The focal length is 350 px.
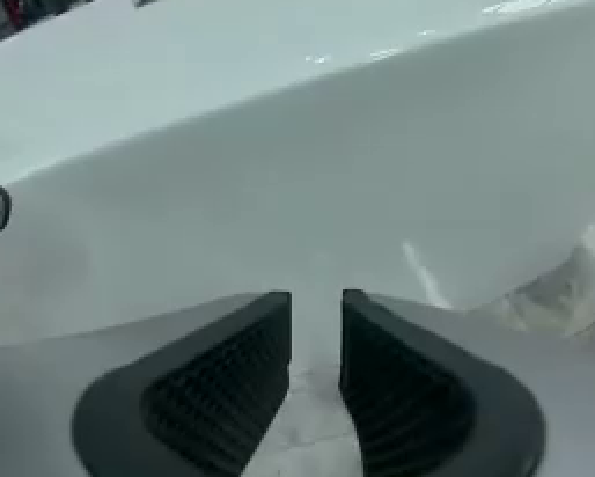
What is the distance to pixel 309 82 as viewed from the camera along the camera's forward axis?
204 millimetres

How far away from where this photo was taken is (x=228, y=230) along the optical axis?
30.3 centimetres

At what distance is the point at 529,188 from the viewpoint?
37.6cm

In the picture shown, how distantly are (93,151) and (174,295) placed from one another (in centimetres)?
19.1

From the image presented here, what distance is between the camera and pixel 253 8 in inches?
26.58

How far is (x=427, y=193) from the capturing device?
32.6 cm

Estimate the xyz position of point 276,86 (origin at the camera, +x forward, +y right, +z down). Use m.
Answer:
(0.204, -0.014, -0.093)

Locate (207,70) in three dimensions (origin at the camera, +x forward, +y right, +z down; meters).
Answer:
(0.754, -0.223, -0.387)

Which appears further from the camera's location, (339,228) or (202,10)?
(202,10)

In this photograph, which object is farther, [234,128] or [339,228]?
[339,228]

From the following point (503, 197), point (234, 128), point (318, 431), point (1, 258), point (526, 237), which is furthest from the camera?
point (318, 431)

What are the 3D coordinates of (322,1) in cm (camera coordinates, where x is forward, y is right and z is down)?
(68.8, 5.7, -54.8)

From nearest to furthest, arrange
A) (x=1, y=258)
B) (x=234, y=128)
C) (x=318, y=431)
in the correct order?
(x=234, y=128), (x=1, y=258), (x=318, y=431)

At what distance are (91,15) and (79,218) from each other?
0.677 m

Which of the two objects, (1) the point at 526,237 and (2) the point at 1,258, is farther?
(1) the point at 526,237

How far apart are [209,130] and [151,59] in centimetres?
66.2

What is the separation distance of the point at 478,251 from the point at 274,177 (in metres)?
0.336

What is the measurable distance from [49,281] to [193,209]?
17.8cm

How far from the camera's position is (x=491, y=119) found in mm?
266

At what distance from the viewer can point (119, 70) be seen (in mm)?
711

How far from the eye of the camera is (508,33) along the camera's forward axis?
0.650 feet

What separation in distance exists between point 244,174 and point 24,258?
0.727ft

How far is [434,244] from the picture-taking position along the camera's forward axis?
0.408m
